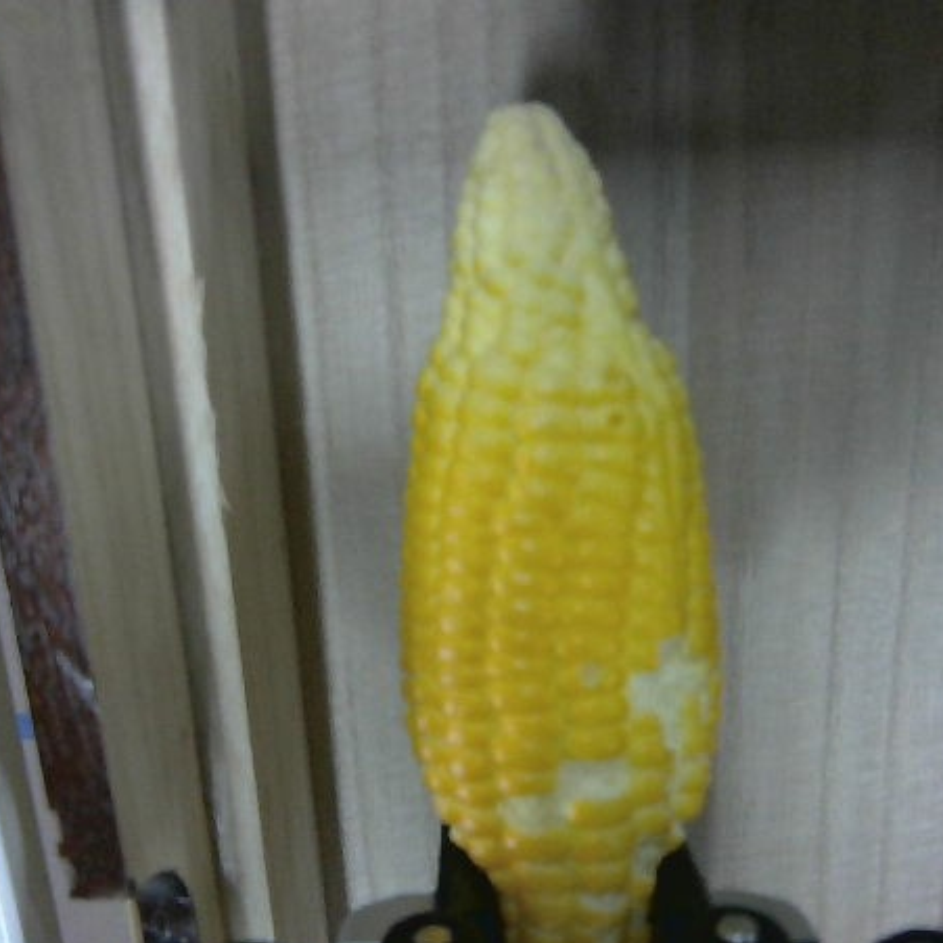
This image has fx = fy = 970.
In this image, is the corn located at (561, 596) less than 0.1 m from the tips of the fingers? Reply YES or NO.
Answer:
YES
